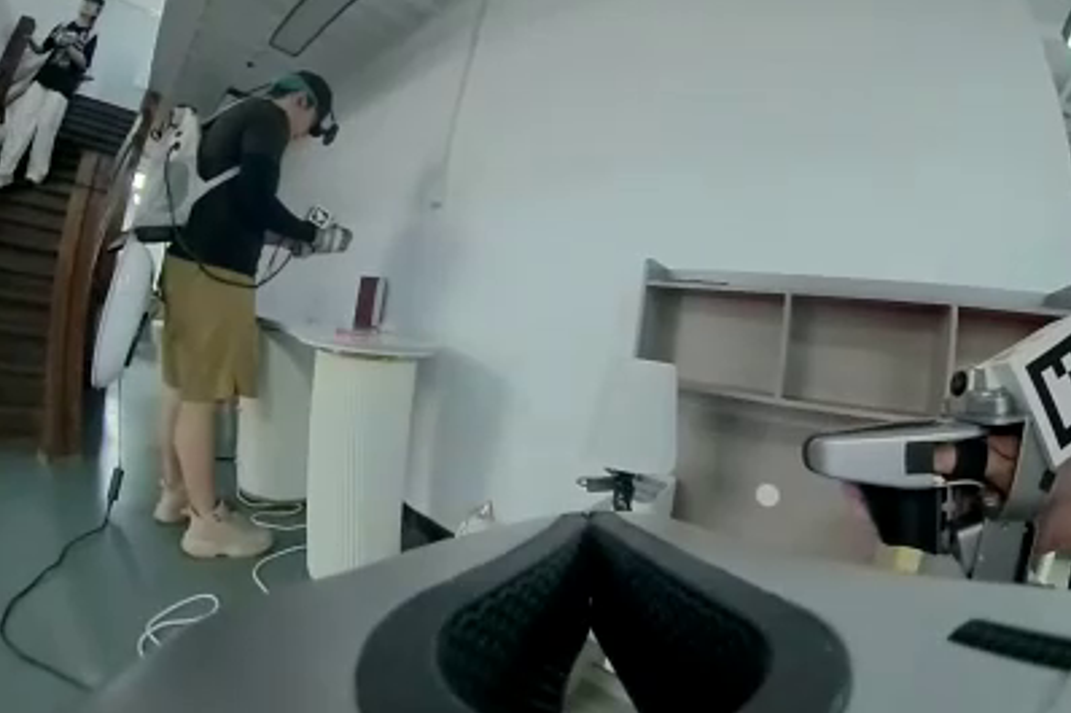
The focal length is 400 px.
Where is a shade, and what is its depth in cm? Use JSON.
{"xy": [633, 437], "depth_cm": 62.9}
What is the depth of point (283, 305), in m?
2.512
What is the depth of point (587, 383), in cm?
114.2
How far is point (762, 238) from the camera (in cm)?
93.0
